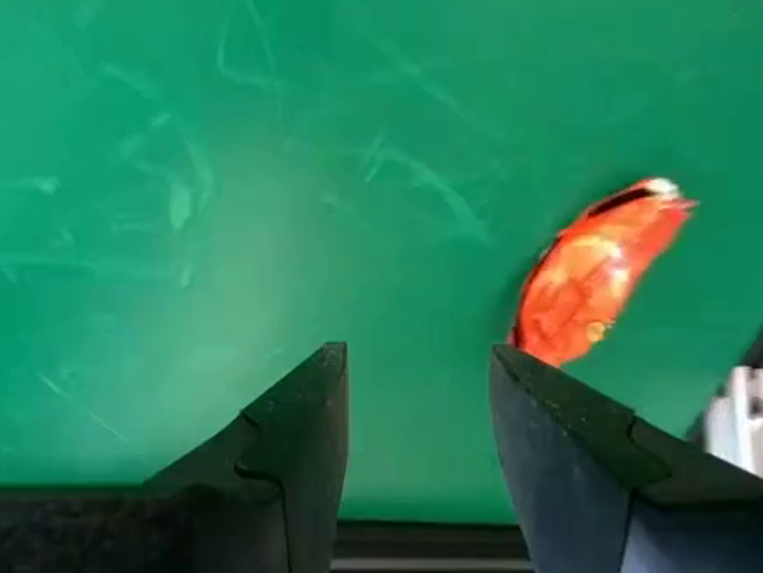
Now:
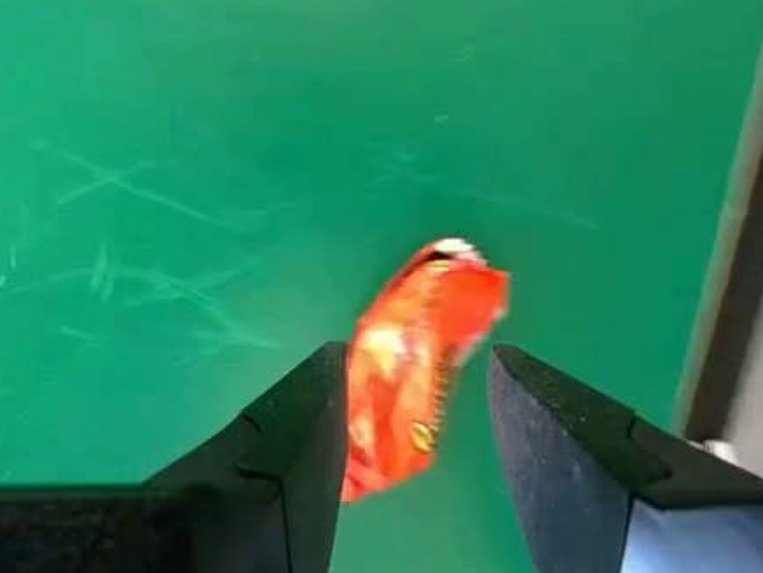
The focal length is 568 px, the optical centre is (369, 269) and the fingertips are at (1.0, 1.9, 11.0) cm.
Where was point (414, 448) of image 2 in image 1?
[586, 340]
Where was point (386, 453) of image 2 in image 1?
[569, 343]
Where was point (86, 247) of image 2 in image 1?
[370, 128]
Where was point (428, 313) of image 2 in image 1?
[629, 235]
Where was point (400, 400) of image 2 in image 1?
[587, 301]
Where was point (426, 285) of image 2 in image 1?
[636, 215]
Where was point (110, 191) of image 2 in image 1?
[406, 83]
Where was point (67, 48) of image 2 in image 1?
out of view
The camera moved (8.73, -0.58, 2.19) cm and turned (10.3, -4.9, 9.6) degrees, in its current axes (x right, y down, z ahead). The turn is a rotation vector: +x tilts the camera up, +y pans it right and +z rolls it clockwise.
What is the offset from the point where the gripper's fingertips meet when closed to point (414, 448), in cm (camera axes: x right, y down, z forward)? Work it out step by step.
Match in image 1: (586, 340)
Lens distortion: small
Without the rotation = (586, 340) rotated by (-10.3, 4.9, -9.6) degrees = (671, 407)
Shift in x = 671 − 414 = 257 px
Pixels from centre = 671 − 369 = 302 px
Depth = (focal length × move right − pixels from centre × move ahead) ÷ shift = (568 × 8.73 − 302 × 2.19) ÷ 257 = (4958.64 − 661.38) ÷ 257 = 4297.26 ÷ 257 = 16.7 cm
Right of the camera = (x − centre x) × depth ÷ focal length = (414 − 369) × 16.7 ÷ 568 = 1.3 cm
Down from the camera = (y − centre y) × depth ÷ focal length = (448 − 269) × 16.7 ÷ 568 = 5.3 cm
Offset = (right, down, depth) − fingertips = (1.3, 5.3, 16.7) − (1.0, 1.9, 11.0) = (0.3, 3.4, 5.7) cm
Between the fingers? no
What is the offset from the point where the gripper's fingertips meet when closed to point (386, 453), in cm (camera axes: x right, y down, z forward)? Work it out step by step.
Match in image 1: (569, 343)
Lens distortion: small
Without the rotation = (569, 343) rotated by (-10.3, 4.9, -9.6) degrees = (653, 413)
Shift in x = 653 − 386 = 267 px
Pixels from centre = 653 − 369 = 284 px
Depth = (focal length × move right − pixels from centre × move ahead) ÷ shift = (568 × 8.73 − 284 × 2.19) ÷ 267 = (4958.64 − 621.96) ÷ 267 = 4336.68 ÷ 267 = 16.2 cm
Right of the camera = (x − centre x) × depth ÷ focal length = (386 − 369) × 16.2 ÷ 568 = 0.5 cm
Down from the camera = (y − centre y) × depth ÷ focal length = (453 − 269) × 16.2 ÷ 568 = 5.2 cm
Offset = (right, down, depth) − fingertips = (0.5, 5.2, 16.2) − (1.0, 1.9, 11.0) = (-0.5, 3.3, 5.2) cm
Between the fingers? no
